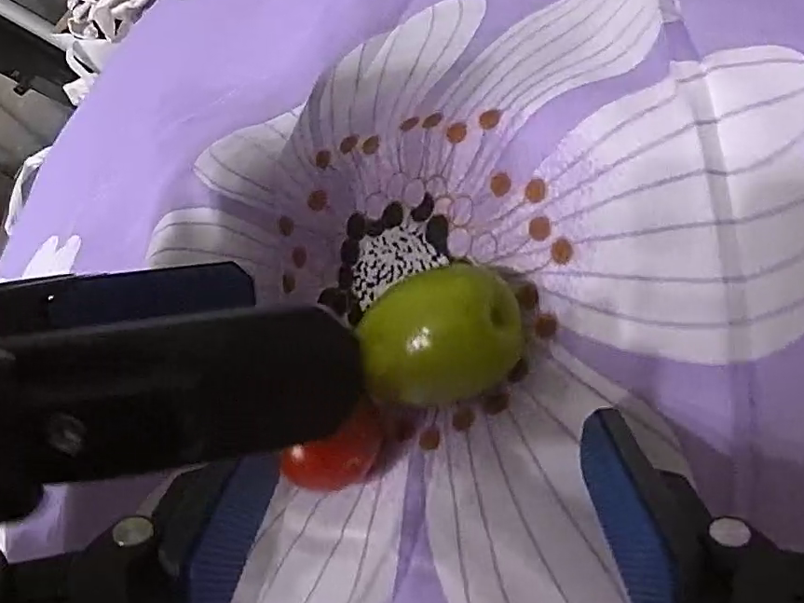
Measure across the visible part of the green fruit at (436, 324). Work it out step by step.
Physical size ≈ 3.1 cm
Edges: (422, 272), (458, 400)
Apparent size = √((458 - 422)² + (400 - 272)²) = 133 px
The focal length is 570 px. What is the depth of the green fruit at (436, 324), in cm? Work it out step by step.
Distance from the camera = focal length · physical size / apparent size = 570 · 3.1 / 133 = 13.3 cm
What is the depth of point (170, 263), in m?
0.19
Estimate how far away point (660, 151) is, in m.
0.12
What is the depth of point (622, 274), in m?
0.13
